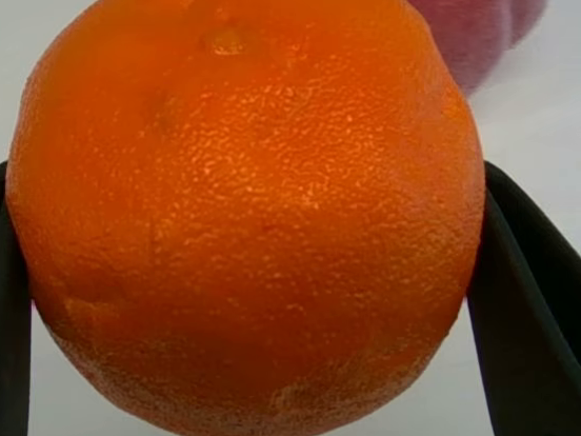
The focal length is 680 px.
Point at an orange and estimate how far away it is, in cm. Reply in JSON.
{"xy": [244, 195], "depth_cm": 7.8}
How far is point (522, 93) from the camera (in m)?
0.254
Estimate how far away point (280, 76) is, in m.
0.083
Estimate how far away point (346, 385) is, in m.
0.089
